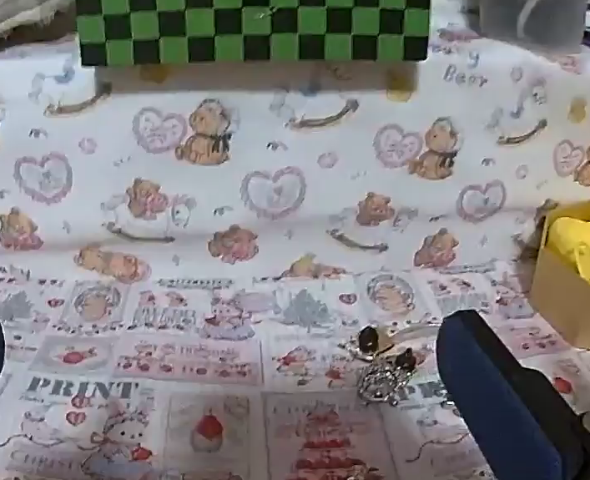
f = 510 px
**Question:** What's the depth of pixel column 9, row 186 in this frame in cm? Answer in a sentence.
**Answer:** The camera is 26.5 cm from pixel column 9, row 186.

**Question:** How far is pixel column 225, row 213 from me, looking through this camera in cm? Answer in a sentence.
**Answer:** Its depth is about 29.0 cm.

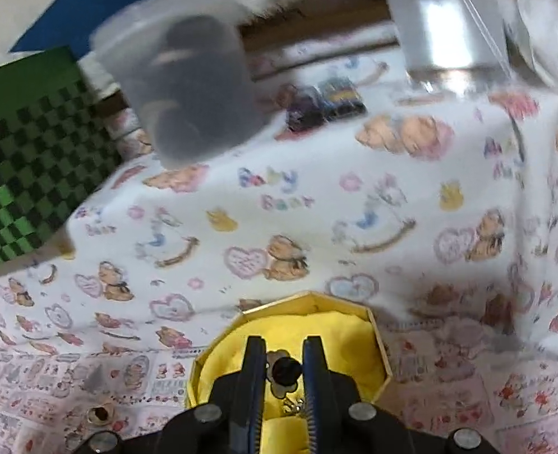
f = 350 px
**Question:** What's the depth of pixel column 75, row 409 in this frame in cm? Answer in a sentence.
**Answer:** The camera is 24.1 cm from pixel column 75, row 409.

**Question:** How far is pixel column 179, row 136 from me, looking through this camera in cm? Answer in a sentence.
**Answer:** Its depth is about 19.6 cm.

